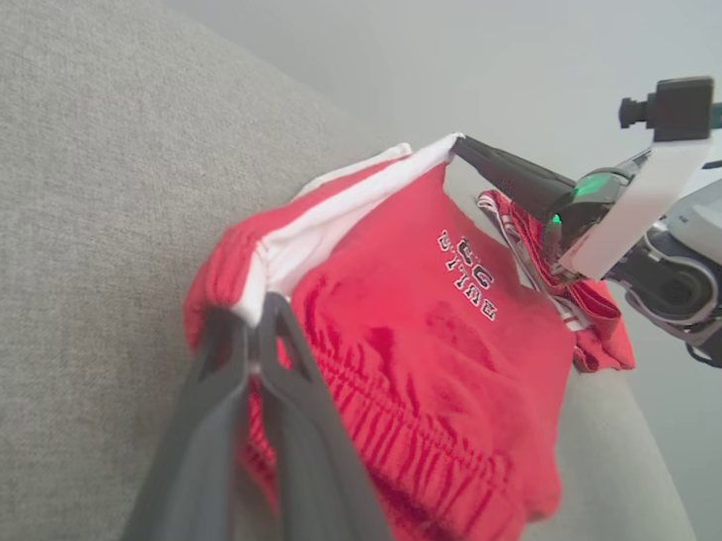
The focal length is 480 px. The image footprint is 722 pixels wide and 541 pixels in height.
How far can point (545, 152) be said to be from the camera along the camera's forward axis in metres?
1.011

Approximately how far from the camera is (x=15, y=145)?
0.124m

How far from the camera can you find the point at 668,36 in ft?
2.743

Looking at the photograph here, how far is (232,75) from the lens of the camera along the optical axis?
10.07 inches

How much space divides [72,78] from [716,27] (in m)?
0.990

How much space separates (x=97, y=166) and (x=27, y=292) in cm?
5.4

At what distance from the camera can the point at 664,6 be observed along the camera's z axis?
778 millimetres

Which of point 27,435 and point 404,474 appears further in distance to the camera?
point 404,474

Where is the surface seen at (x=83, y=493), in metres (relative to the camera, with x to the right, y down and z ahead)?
(-0.062, 0.051, 0.098)

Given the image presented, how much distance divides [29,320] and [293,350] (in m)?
0.070

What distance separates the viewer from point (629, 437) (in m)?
0.467

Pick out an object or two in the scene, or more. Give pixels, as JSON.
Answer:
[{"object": "garment", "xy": [420, 330]}]

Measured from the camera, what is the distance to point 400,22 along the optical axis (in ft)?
2.184

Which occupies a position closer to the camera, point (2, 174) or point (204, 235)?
point (2, 174)

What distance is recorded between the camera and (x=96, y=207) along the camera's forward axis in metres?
0.137

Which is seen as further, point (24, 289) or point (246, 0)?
point (246, 0)

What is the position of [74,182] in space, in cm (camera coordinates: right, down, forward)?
(-8.7, -2.7, 13.5)

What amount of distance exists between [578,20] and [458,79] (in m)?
0.173
